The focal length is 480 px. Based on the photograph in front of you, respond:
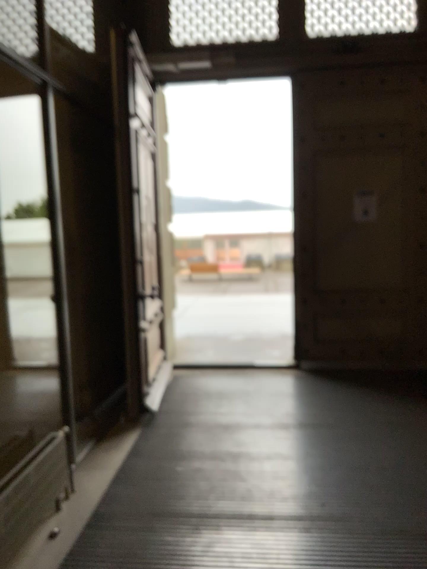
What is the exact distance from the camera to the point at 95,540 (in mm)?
2297

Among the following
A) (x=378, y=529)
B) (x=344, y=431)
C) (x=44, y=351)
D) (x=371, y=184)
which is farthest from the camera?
(x=371, y=184)

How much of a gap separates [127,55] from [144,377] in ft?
8.06

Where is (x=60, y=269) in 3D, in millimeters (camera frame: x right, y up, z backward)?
(-928, 84, -2910)

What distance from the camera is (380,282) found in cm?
475

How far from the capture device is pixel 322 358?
4.84m

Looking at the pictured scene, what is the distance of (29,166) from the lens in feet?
11.9

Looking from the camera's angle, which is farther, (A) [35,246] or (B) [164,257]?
(B) [164,257]

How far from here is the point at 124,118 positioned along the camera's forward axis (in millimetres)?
3408

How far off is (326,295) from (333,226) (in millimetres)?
681

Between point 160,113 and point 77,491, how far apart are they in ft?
11.5

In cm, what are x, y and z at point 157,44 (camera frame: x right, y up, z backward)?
(-50, 212, -429)

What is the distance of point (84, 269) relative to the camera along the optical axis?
3.93 meters

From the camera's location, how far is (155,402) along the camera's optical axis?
159 inches

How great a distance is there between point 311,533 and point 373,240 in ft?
10.2

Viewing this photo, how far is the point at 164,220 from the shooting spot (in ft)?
15.8

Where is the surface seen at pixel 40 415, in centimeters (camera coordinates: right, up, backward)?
(-132, -100, -365)

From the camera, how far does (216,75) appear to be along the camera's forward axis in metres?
4.55

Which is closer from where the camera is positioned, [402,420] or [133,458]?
[133,458]

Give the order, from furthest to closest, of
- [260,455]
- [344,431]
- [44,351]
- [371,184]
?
[371,184] → [44,351] → [344,431] → [260,455]

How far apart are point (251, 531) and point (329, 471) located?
0.72 m

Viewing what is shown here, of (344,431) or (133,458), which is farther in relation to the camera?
(344,431)

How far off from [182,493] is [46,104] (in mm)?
2322
